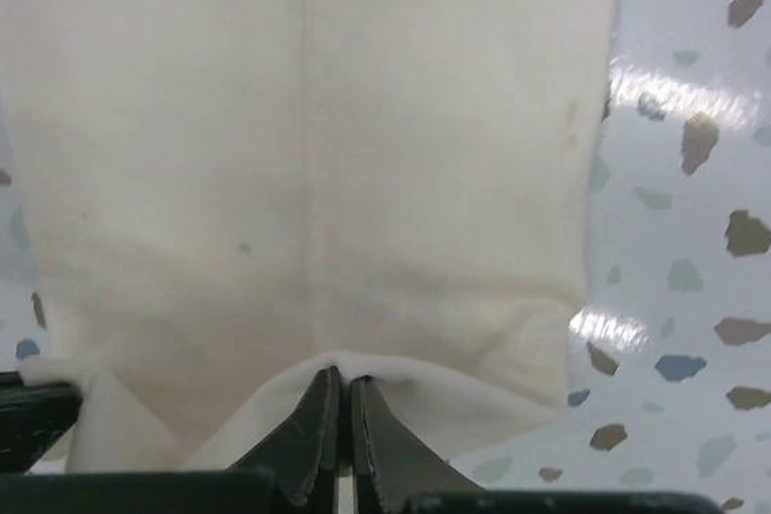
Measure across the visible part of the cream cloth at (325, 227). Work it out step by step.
Physical size: about 24.2 cm
Opposite edges: (29, 227), (582, 227)
Size in the image = 582 - 29 = 553 px
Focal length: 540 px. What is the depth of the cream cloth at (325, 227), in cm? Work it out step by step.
Distance from the camera = focal length * physical size / size in the image = 540 * 24.2 / 553 = 23.6 cm
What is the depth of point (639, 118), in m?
0.190
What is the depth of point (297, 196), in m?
0.220
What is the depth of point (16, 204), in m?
0.243
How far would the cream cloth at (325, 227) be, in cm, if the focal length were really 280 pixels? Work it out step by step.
Distance from the camera = focal length * physical size / size in the image = 280 * 24.2 / 553 = 12.3 cm
